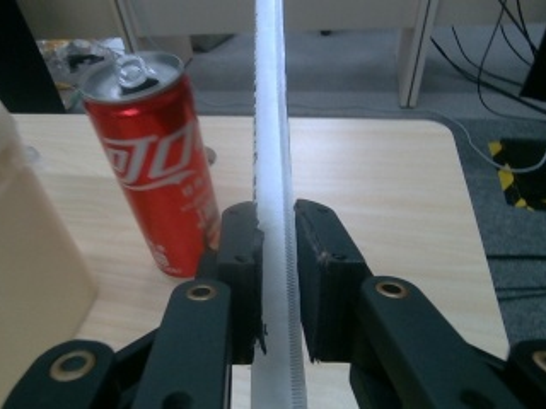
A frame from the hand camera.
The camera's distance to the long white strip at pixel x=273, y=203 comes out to 10 cm.
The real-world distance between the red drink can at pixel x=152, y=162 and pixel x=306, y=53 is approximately 205 cm.
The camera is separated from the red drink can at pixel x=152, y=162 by 19 cm.
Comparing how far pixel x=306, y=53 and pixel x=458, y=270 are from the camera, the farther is pixel x=306, y=53.
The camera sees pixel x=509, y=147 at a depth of 138 cm.
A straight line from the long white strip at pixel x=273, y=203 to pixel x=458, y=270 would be 21 cm long.
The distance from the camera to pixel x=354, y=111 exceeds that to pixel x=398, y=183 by 129 cm.
